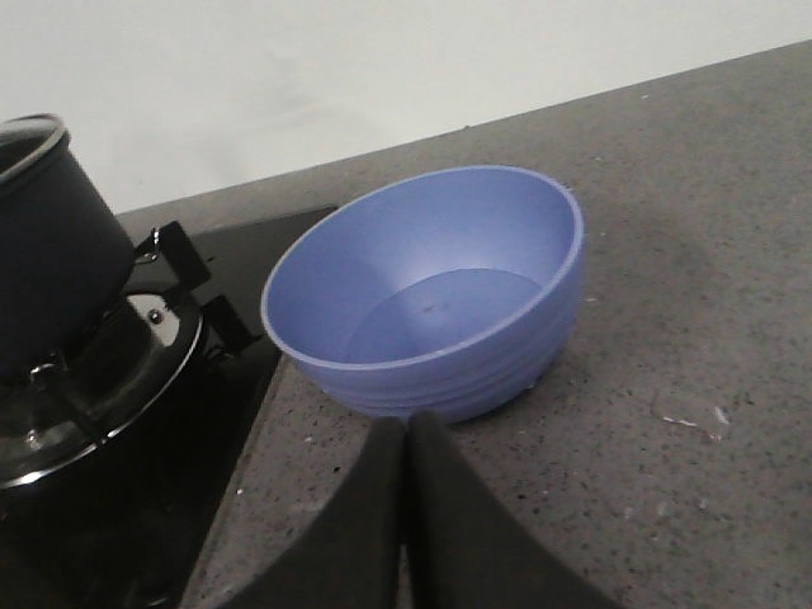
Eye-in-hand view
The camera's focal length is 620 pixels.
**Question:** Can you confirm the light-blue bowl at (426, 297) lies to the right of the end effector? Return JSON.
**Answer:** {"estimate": true}

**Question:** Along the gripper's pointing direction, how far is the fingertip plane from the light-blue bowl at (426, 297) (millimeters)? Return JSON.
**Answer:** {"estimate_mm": 227}

